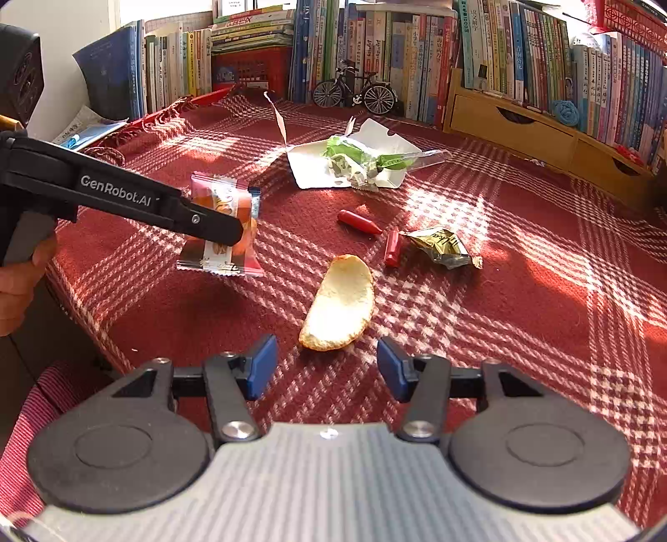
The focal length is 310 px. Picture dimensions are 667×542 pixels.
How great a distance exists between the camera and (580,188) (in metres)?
0.376

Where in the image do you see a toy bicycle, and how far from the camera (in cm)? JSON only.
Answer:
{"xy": [354, 89], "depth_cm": 58.3}

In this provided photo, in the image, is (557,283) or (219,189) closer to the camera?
(219,189)

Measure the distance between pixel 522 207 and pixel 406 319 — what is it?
0.235m

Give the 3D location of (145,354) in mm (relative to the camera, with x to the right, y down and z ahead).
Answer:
(-119, 57, 169)

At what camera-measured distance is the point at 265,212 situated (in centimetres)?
28.3

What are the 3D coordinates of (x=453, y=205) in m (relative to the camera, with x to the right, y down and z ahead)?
(0.128, -0.063, 0.301)

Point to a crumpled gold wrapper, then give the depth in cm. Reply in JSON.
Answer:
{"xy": [442, 246], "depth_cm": 22.3}

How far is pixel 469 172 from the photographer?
373 mm

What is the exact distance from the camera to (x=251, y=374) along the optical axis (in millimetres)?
92

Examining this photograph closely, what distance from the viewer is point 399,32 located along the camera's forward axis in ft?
1.579

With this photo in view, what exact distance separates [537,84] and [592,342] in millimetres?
516

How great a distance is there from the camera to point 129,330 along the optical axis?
18.1 centimetres

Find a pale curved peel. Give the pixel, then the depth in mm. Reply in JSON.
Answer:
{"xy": [339, 301], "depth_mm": 191}

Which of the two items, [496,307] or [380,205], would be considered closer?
[496,307]

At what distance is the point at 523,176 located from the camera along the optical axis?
1.240 ft

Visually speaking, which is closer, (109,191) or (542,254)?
(109,191)

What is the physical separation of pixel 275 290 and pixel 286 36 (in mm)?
618

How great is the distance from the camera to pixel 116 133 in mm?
412

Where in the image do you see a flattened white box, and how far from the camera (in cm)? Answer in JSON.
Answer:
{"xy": [308, 166], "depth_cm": 34.5}

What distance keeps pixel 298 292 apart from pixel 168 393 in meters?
0.150
